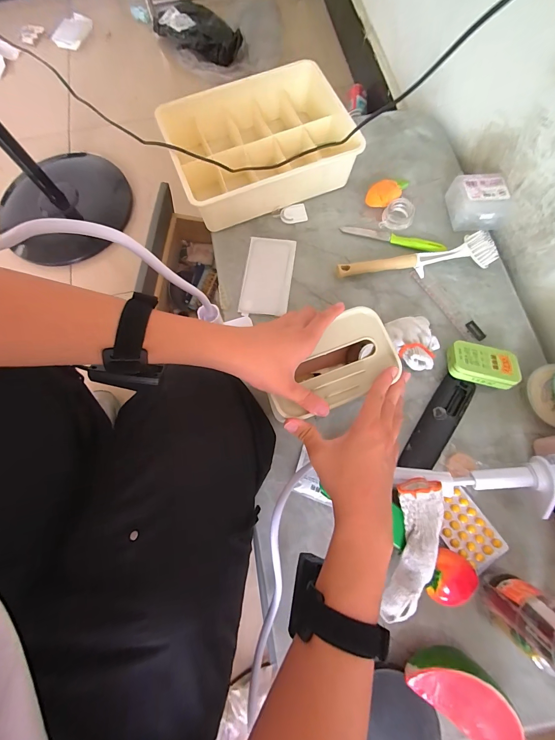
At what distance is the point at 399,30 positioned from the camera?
906 mm

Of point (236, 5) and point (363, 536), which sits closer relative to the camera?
point (363, 536)

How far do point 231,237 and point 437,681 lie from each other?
2.240 feet

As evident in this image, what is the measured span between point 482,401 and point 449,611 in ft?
0.971

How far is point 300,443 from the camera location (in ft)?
1.504

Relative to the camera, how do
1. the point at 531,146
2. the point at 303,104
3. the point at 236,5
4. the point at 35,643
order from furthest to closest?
the point at 236,5 > the point at 303,104 > the point at 531,146 > the point at 35,643

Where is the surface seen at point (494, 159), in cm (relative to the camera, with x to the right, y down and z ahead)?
(38.0, -37.1, 52.6)

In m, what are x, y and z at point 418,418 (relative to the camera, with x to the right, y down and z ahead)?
(0.214, 0.072, 0.468)

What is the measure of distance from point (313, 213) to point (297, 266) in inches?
4.58

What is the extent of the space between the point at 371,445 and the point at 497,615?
29.8 centimetres

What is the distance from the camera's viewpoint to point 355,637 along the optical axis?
24.3 cm

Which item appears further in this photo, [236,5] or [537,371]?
[236,5]

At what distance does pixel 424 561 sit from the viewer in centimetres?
36.0

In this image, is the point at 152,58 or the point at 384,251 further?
the point at 152,58

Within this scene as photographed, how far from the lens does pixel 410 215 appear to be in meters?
0.527

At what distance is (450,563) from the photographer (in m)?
0.383

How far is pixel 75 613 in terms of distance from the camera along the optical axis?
260mm

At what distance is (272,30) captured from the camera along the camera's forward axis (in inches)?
35.63

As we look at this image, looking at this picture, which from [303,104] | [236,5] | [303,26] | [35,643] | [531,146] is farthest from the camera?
[303,26]

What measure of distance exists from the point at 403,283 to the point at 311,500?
0.386 m

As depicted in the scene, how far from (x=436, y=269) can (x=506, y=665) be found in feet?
1.835

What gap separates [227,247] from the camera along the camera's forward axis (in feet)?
1.790

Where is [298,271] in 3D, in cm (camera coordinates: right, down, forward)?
(3.7, -17.7, 53.6)
